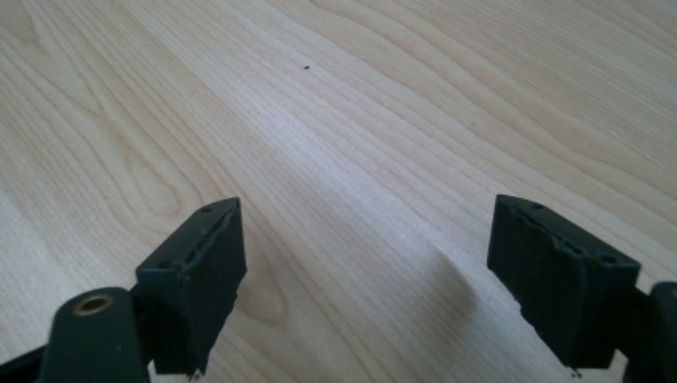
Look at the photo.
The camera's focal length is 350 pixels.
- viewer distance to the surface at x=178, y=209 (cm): 12
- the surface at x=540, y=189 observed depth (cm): 13
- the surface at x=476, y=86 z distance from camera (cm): 15
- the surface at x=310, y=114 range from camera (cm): 14
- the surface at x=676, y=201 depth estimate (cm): 13
